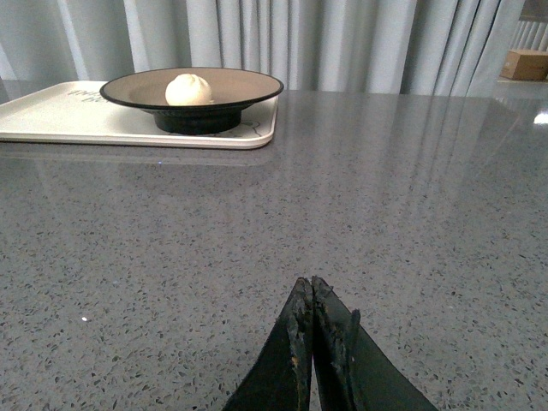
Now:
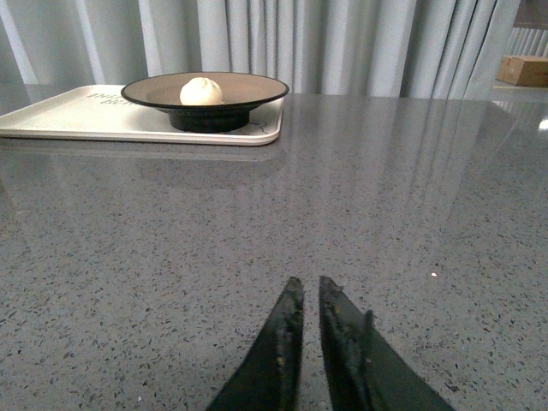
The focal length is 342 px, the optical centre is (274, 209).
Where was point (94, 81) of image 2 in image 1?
[77, 76]
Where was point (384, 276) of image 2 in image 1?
[394, 310]
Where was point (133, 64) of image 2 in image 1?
[118, 59]
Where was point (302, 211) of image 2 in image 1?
[299, 226]
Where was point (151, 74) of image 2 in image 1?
[136, 69]
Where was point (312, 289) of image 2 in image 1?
hidden
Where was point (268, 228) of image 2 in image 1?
[260, 248]
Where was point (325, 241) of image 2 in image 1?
[325, 265]
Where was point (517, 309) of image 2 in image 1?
out of view
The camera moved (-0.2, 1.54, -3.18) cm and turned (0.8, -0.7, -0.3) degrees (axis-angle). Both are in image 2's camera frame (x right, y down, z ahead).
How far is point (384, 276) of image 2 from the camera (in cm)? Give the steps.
Same point in image 1: (394, 310)
Lens distortion: small
Without the rotation = (394, 310) rotated by (-0.8, 0.7, 0.3) degrees = (399, 316)
Parallax in y = 316 - 276 = 40 px
Pixels from centre = 316 - 209 = 107 px
Depth = (focal length · move down - pixels from centre · move ahead) / parallax = (342 · 1.54 - 107 · (-3.18)) / 40 = (526.68 - (-340.26)) / 40 = 866.94 / 40 = 21.7 cm
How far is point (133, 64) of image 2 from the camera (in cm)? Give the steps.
Same point in image 1: (118, 59)
Lens distortion: small
Without the rotation = (118, 59) rotated by (-0.8, 0.7, 0.3) degrees = (125, 65)
Parallax in x = 125 - 133 = -8 px, too small to triangulate
Depth by eye ≈ 69.7 cm
